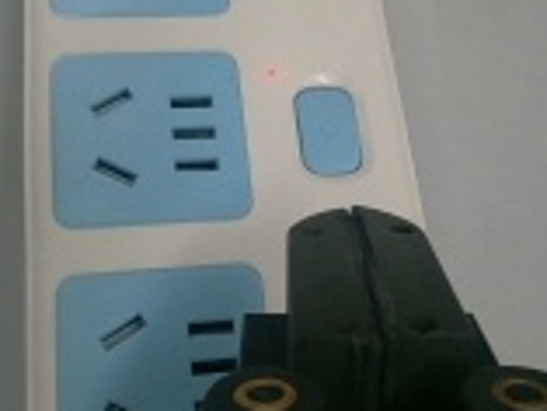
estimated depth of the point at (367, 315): 0.079 meters.
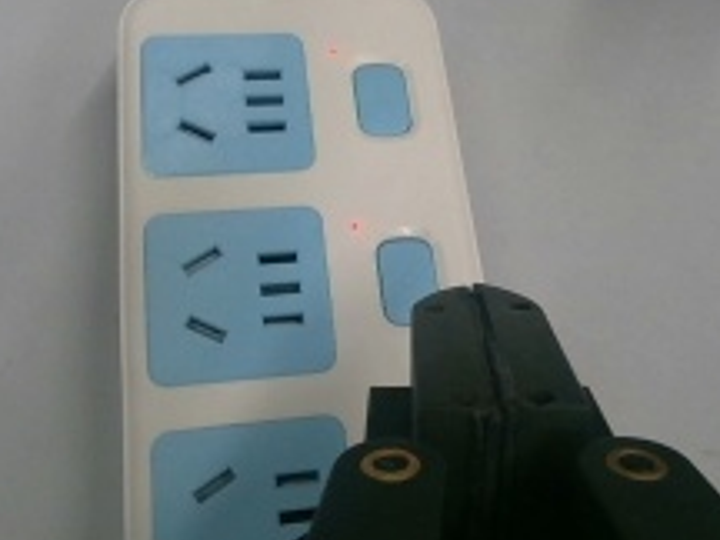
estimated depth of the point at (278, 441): 0.126 meters.
